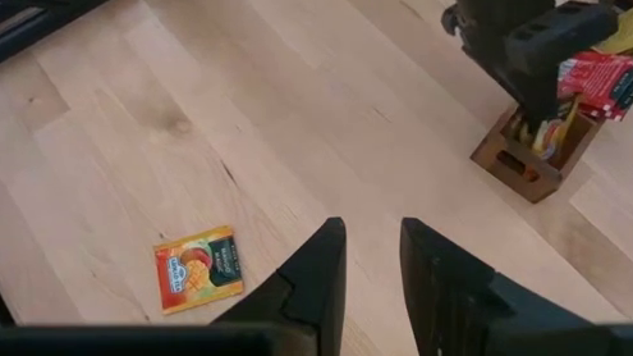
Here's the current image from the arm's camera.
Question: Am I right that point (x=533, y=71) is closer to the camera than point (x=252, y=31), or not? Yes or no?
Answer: Yes.

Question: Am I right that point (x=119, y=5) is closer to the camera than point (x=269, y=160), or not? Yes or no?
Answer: No.

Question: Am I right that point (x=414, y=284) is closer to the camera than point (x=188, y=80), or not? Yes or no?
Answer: Yes.

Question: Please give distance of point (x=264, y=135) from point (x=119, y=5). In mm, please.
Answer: 259 millimeters.

